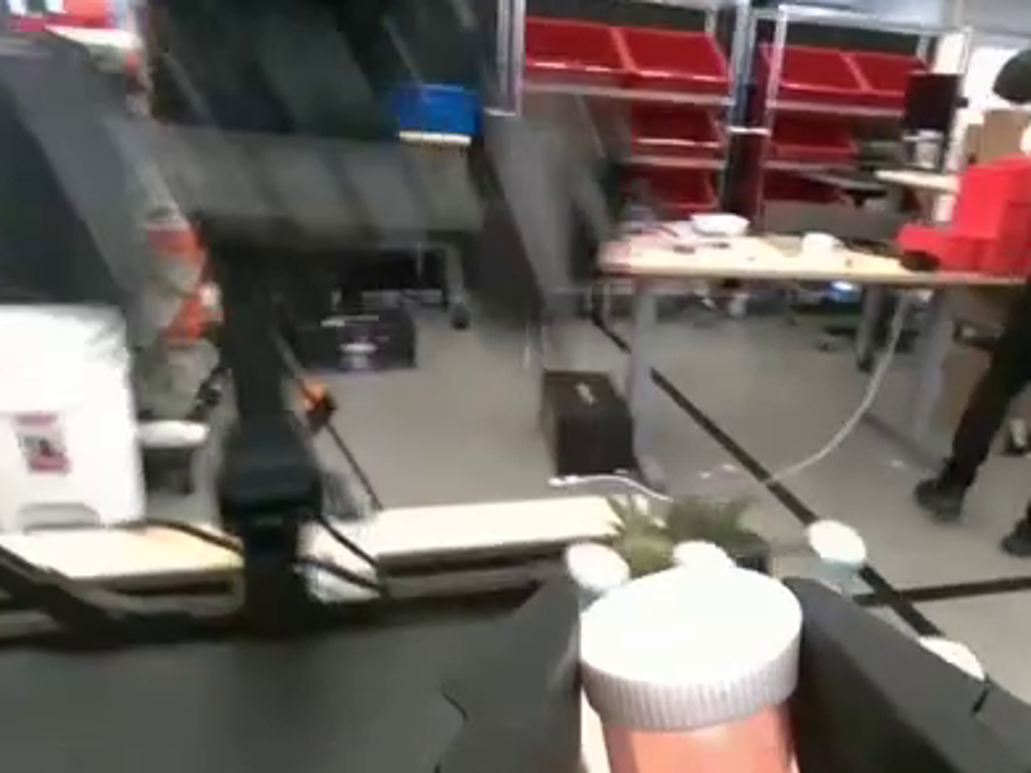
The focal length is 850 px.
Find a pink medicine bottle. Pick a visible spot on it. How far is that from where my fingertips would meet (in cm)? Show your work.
Where the fingertips would meet: pixel (677, 612), depth ≈ 10.9 cm
Pink medicine bottle: pixel (687, 740), depth ≈ 8.8 cm
Ahead = object depth - fingertip depth = 8.8 - 10.9 = -2.1 cm
Right of the fingertips ≈ -0.1 cm
Down from the fingertips ≈ 1.0 cm
Distance = sqrt(ahead^2 + right^2 + down^2) = sqrt((-2.1)^2 + (-0.1)^2 + 1.0^2) = 2.3 cm
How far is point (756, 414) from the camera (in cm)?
366.0
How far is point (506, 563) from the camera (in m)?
0.787
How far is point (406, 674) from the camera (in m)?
0.652
